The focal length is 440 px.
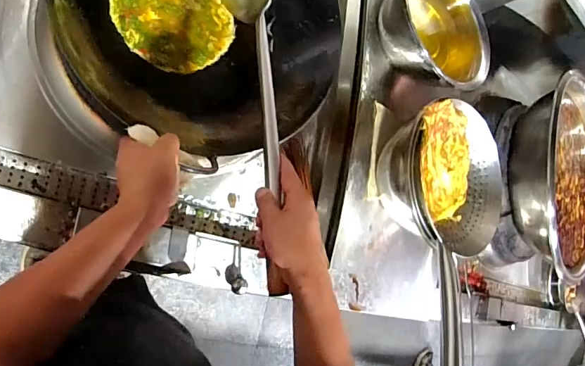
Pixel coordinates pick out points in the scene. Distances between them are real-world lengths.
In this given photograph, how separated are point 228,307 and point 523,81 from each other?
4.548ft

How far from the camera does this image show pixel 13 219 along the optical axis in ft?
1.849

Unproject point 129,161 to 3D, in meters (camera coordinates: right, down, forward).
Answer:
(-0.173, -0.023, 0.439)

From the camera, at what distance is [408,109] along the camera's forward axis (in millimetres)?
929

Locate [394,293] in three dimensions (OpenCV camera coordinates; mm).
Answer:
(236, 239, 930)

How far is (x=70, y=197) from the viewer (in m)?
0.638

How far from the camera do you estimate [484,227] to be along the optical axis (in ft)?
2.788

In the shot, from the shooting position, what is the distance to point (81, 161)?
2.164 feet

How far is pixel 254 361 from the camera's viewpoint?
162.5cm

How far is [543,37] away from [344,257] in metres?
0.998

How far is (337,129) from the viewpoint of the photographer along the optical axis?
2.899ft

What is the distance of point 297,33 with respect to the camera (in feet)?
2.352

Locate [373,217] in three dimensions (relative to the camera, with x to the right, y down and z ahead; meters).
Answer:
(0.171, 0.070, 0.892)

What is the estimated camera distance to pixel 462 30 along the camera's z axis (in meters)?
0.929
